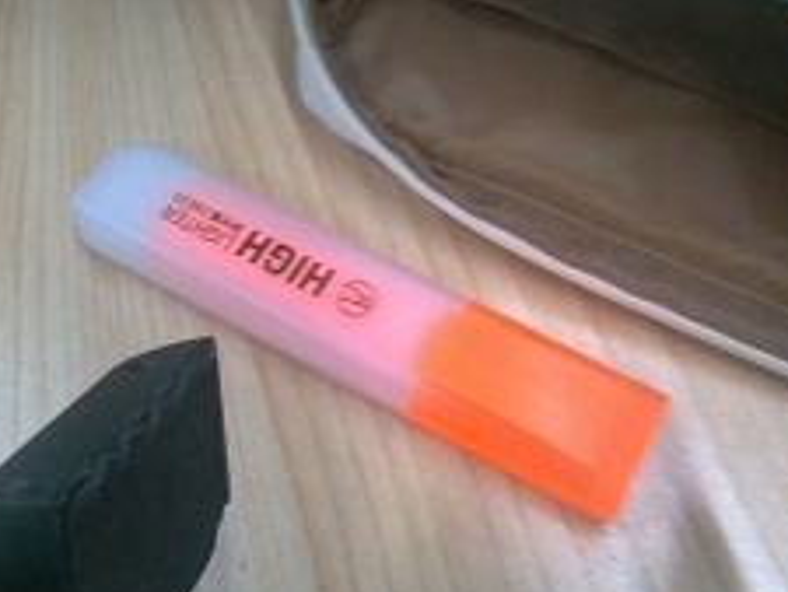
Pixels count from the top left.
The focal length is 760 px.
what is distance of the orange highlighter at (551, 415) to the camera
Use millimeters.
127 mm
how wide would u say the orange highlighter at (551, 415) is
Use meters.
0.023 m
